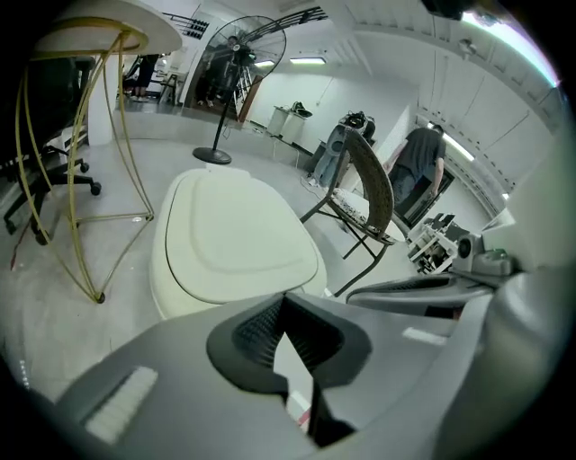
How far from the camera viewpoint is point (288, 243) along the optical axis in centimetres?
18.4

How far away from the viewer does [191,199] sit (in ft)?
0.50

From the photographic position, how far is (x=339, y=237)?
1195 millimetres

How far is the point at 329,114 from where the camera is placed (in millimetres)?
2467

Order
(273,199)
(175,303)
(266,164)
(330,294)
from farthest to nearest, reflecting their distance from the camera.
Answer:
(266,164)
(330,294)
(273,199)
(175,303)

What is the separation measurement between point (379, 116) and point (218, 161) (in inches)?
115.67

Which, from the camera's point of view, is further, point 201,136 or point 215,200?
point 201,136

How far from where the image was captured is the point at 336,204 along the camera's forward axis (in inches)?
21.89

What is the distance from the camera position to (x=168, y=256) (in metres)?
0.10

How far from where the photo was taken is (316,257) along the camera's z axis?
0.628 feet

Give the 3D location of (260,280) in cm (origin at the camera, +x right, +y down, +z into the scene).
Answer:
(-2.5, 5.2, 12.5)

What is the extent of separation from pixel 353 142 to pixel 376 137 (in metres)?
2.59

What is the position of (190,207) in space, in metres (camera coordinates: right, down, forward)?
(-0.116, -0.024, 0.144)

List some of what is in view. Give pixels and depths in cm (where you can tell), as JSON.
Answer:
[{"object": "standing fan", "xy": [238, 53]}, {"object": "gold wire-frame table", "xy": [81, 136]}, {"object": "wicker chair", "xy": [369, 192], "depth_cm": 40.2}, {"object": "lid", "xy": [234, 237], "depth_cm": 14.8}]

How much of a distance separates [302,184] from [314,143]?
5.863 feet

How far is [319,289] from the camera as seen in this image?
0.16 meters

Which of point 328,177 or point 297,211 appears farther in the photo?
point 328,177
